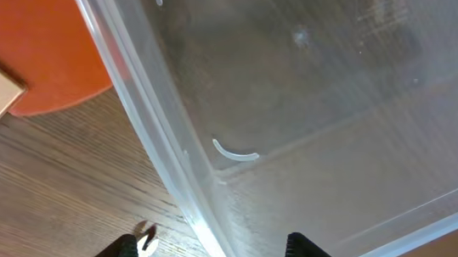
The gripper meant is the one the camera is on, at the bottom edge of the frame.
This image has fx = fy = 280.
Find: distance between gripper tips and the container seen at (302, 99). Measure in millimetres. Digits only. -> 142
